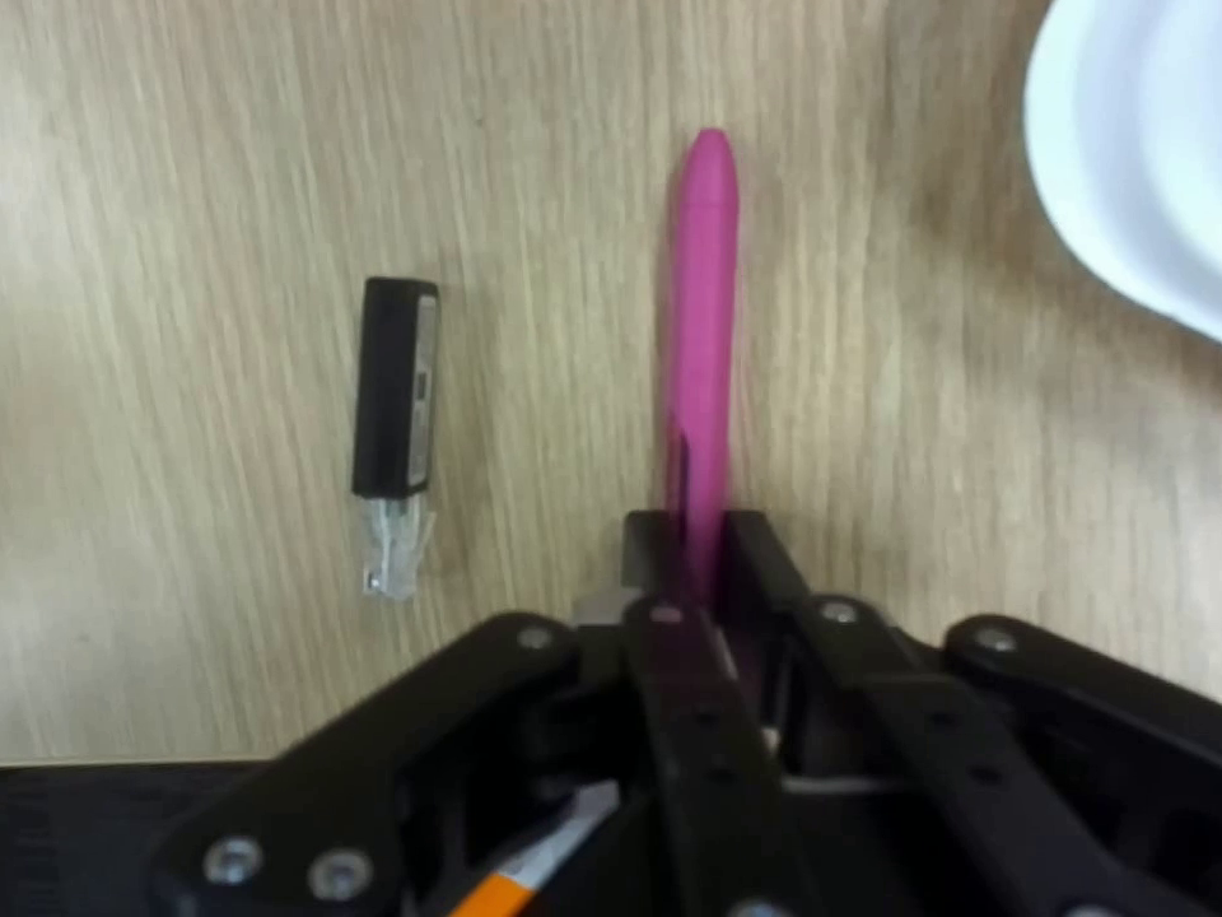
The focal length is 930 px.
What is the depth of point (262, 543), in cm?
18.5
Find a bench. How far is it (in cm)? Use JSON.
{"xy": [105, 549], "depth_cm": 19.3}
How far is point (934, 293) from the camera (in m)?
0.16
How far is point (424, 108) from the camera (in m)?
0.17
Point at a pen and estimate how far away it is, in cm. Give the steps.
Position in the image: (705, 292)
Edge pixels: (669, 366), (730, 368)
Size in the image = √((730 − 669)² + (368 − 366)²) = 61 px
Physical size ≈ 1.0 cm
Distance from the camera = focal length × physical size ÷ size in the image = 930 × 1.0 ÷ 61 = 15.2 cm
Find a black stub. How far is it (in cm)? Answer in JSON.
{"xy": [390, 389], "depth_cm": 16.0}
